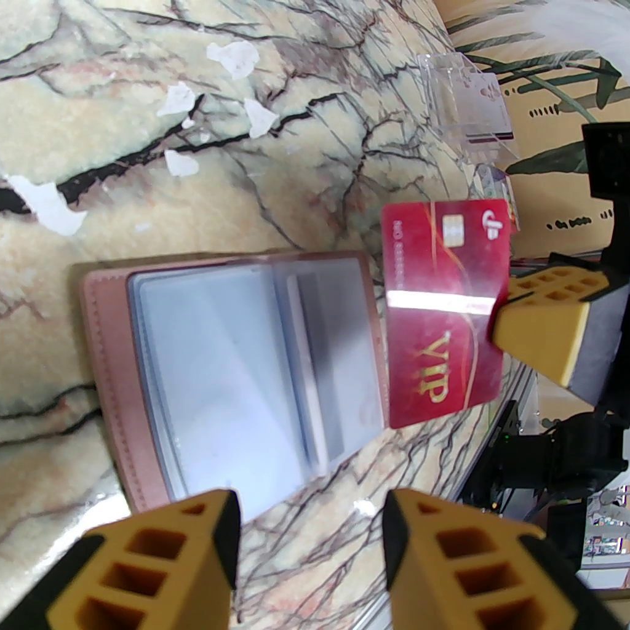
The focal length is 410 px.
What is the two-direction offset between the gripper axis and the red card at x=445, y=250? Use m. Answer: 0.06 meters to the right / 0.04 meters up
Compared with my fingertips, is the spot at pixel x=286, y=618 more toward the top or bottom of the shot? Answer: Bottom
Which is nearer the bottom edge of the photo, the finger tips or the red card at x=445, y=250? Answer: The finger tips
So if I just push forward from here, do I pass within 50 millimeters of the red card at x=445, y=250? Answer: No
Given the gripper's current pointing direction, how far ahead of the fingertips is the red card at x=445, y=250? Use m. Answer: 0.07 meters
